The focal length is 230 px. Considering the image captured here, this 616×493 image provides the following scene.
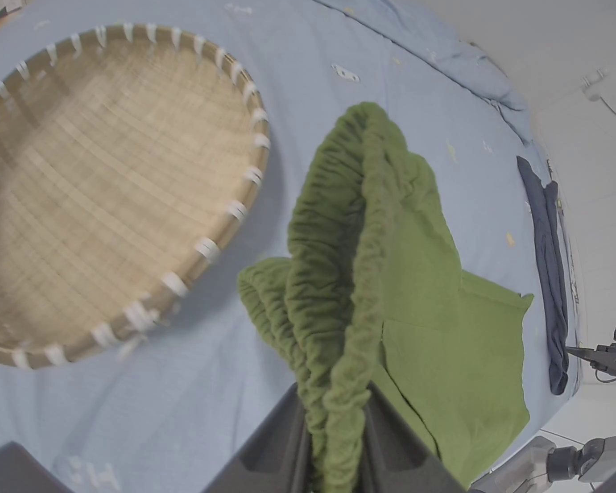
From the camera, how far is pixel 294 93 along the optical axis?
0.866 ft

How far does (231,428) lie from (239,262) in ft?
0.454

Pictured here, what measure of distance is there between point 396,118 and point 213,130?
0.281 m

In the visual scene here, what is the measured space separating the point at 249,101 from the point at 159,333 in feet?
0.626

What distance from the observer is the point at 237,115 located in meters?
0.183

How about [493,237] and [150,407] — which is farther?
[493,237]

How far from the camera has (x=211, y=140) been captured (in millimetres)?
195

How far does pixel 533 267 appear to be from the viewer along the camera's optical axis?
40.4 cm

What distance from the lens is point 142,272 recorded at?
155 millimetres

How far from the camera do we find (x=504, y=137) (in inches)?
21.51

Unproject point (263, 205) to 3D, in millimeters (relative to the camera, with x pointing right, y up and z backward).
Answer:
(-41, 38, -211)

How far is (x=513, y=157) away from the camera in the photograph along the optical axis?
0.525 meters

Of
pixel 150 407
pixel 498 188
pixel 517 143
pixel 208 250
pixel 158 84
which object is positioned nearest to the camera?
pixel 208 250

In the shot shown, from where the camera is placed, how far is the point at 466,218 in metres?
0.331

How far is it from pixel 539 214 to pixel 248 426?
2.665 feet

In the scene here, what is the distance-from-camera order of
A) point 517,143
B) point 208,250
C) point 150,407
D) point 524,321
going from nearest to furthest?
point 208,250, point 150,407, point 524,321, point 517,143

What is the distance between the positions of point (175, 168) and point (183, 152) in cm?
1.7

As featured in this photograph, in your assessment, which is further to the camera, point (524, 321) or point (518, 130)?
point (518, 130)

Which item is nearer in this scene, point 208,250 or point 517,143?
point 208,250

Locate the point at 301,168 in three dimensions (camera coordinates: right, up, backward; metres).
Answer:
(-0.008, 0.081, -0.235)

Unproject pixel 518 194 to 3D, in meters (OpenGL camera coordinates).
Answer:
(0.560, 0.154, -0.466)

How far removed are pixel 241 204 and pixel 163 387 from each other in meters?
0.151

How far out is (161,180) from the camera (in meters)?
0.184
